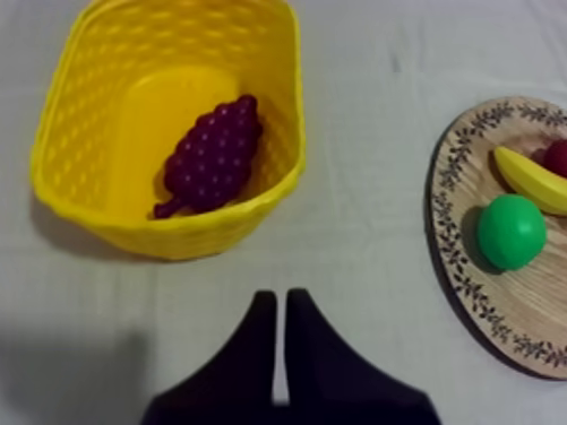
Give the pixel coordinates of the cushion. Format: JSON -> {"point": null}
At which pixel can you see a yellow basket, and how far away, in cm? Format: JSON -> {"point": [116, 220], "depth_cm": 25.4}
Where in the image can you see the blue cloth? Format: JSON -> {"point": null}
